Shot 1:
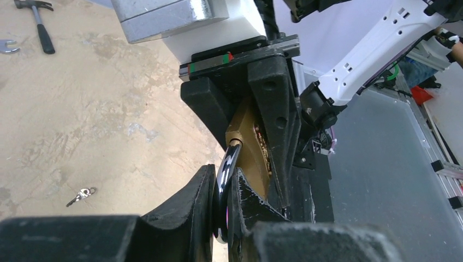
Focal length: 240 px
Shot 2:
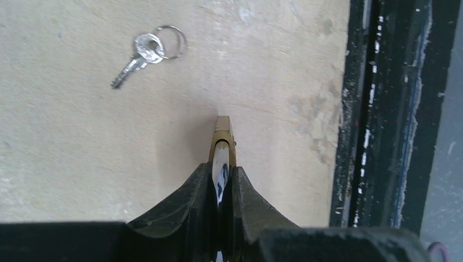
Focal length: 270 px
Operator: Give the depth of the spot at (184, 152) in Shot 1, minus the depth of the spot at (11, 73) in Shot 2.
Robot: 0.303 m
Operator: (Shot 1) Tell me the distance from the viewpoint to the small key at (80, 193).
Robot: 0.359 m
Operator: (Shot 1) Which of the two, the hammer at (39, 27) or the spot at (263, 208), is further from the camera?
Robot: the hammer at (39, 27)
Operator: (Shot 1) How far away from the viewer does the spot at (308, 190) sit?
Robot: 0.503 m
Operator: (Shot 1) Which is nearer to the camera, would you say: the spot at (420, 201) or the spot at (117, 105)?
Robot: the spot at (117, 105)
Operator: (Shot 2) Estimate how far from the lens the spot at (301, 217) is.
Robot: 0.266 m
